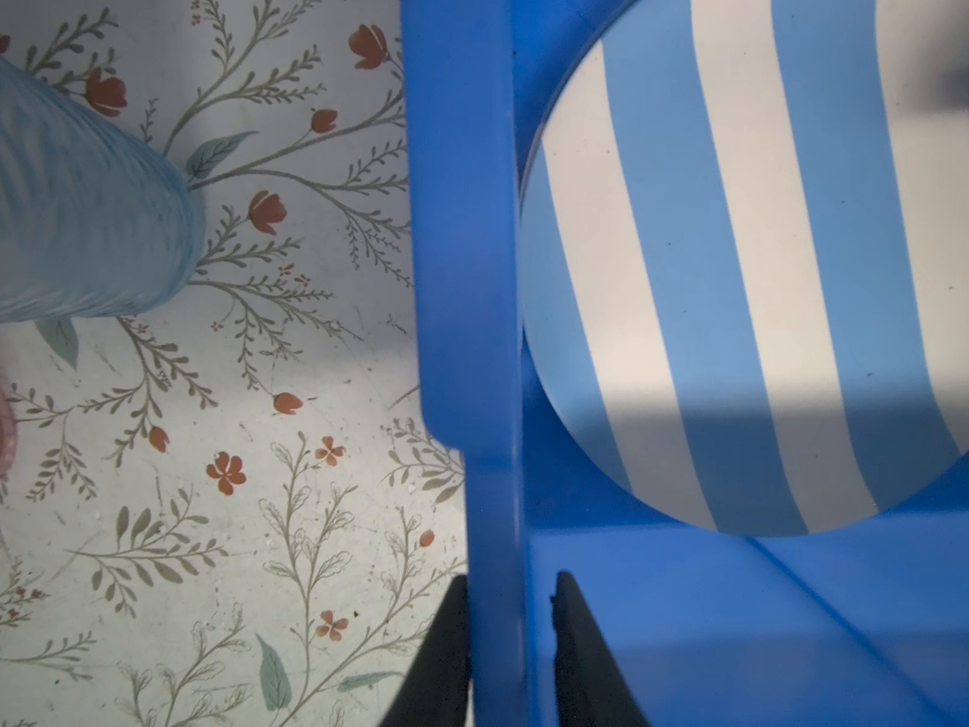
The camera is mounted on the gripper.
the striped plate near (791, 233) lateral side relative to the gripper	right
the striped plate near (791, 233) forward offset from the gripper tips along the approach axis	4 in
